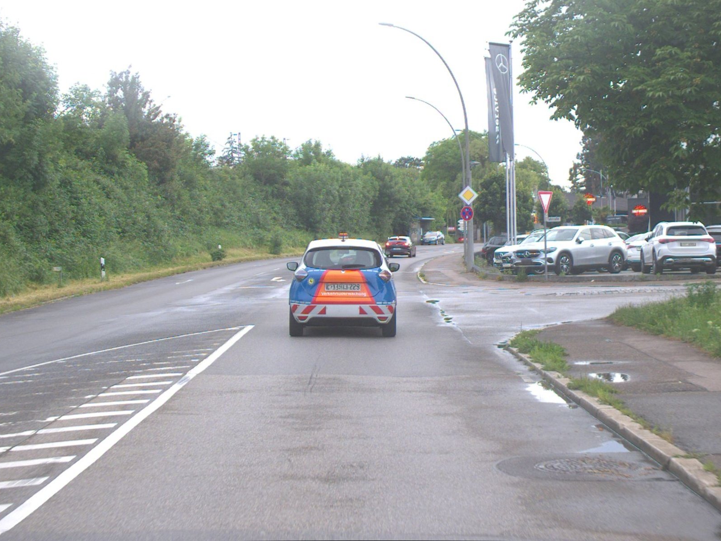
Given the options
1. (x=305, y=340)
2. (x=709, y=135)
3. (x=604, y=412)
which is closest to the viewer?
(x=604, y=412)

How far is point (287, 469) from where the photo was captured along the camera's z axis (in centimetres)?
1032

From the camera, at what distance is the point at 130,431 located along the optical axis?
12.2 m

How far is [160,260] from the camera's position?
69.6 m

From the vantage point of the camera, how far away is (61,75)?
5774 centimetres

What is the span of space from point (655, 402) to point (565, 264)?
1449 inches

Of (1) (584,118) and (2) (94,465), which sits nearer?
(2) (94,465)

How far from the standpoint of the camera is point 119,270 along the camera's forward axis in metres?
56.2

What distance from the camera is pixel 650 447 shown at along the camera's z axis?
11.2 metres

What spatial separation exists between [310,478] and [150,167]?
68315mm

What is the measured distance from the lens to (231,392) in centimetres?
1532

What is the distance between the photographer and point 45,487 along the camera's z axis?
9.52m

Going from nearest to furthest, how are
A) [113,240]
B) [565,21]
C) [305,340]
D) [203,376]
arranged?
[203,376], [305,340], [565,21], [113,240]

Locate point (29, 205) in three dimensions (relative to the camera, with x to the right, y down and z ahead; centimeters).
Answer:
(-1168, -227, 5446)

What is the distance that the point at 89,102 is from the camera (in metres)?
67.9

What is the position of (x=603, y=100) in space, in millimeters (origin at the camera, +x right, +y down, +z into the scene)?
(4155, -2876, 26345)

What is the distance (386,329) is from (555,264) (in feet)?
82.8

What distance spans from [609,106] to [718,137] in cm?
530

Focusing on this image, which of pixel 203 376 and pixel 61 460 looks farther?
pixel 203 376

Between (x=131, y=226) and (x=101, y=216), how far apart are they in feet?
7.36

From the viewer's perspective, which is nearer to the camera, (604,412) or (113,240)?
(604,412)

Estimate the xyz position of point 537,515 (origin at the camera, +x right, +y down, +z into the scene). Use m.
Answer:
(1.00, 1.37, 8.74)

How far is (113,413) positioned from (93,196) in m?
51.3
